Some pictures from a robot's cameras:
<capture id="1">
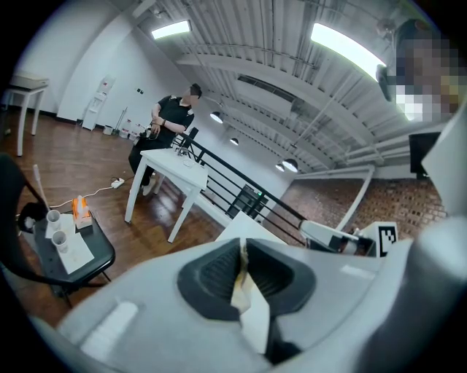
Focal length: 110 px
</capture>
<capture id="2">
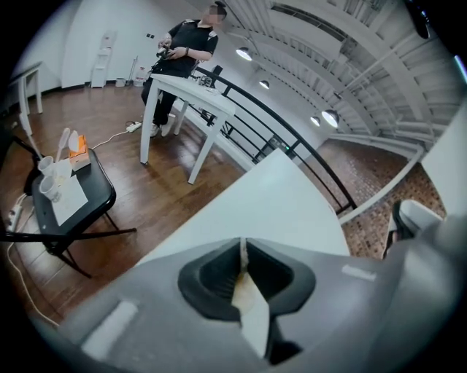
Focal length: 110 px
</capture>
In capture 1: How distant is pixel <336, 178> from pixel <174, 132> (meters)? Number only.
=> 3.76
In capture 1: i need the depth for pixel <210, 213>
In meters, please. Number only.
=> 1.95
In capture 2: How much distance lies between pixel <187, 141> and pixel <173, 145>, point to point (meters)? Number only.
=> 0.23
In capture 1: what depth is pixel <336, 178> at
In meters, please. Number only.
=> 2.45
